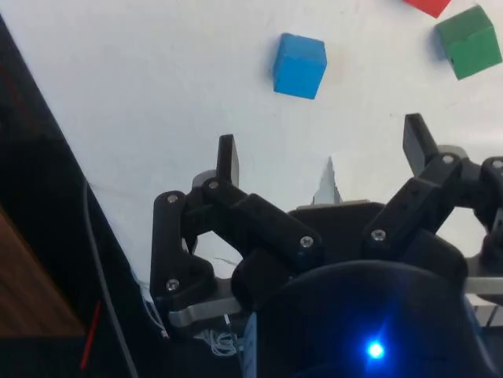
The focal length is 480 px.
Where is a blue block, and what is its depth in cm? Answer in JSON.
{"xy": [300, 65], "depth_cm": 52.9}
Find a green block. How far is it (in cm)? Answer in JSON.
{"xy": [468, 42], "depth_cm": 50.5}
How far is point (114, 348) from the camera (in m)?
1.16
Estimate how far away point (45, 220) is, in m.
1.08
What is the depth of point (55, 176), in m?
1.10
